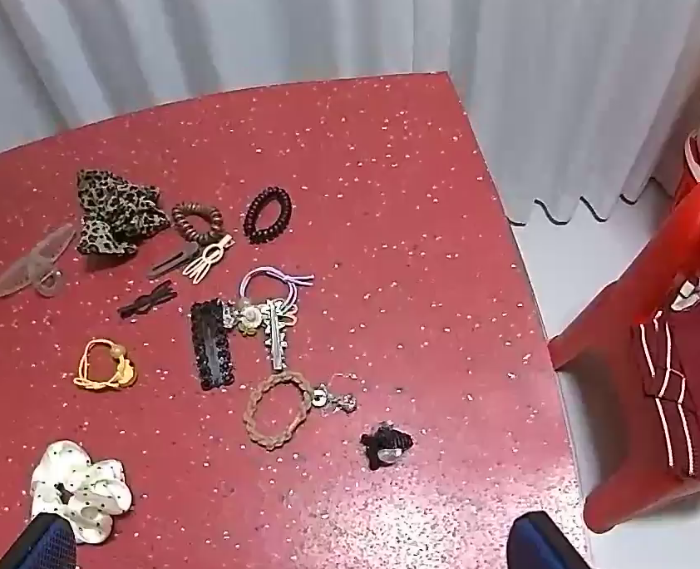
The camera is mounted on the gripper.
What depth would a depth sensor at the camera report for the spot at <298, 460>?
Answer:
35.5 cm
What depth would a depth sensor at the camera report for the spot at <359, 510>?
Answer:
33.5 cm
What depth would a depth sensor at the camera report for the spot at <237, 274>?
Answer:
44.6 cm
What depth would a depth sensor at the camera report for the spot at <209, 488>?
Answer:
34.3 cm
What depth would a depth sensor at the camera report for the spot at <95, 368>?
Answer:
39.9 cm
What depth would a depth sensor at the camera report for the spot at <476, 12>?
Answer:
70.1 cm
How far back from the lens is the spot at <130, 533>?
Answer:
32.3 cm
